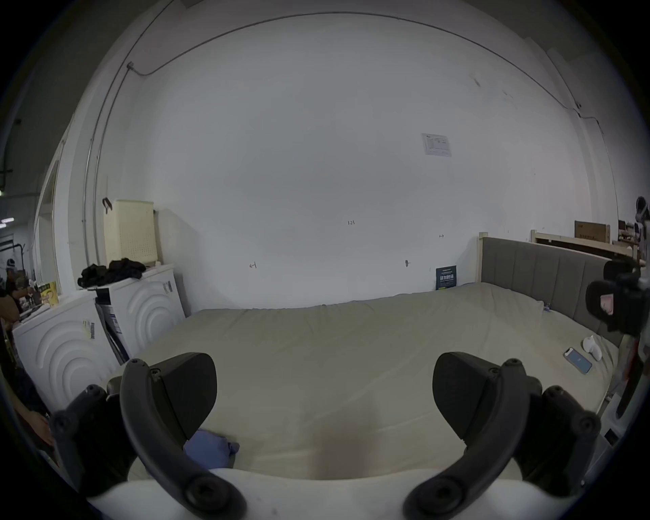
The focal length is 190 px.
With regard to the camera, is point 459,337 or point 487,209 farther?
point 487,209

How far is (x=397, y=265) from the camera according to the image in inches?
45.90

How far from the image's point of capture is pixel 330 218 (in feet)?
3.690

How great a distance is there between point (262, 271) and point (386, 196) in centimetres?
90.5

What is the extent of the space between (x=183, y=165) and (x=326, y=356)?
1.555m

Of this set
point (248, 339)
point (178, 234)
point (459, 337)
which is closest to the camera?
point (459, 337)

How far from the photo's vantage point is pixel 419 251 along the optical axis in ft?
3.770

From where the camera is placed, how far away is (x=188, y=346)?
2.226ft

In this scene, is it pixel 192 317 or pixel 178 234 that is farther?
pixel 178 234

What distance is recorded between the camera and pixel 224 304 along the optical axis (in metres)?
1.229

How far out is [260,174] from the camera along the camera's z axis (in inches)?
42.65

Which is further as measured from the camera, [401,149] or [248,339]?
[401,149]

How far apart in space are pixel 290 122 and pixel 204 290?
129.7 cm

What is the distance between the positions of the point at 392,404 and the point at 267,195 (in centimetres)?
117.5

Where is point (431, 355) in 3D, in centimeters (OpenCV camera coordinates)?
(35.1, 31.3, 52.4)

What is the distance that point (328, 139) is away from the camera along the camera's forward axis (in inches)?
40.88

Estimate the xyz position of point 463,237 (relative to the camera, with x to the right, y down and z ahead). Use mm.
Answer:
(965, -166, 1121)

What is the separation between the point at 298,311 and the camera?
1049 mm

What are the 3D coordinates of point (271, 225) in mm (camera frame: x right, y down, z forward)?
(-329, -215, 1137)

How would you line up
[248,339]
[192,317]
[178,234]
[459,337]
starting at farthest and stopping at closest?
[178,234] → [192,317] → [248,339] → [459,337]

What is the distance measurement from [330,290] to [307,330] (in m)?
0.404

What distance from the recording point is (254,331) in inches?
32.94

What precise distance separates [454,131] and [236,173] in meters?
1.567
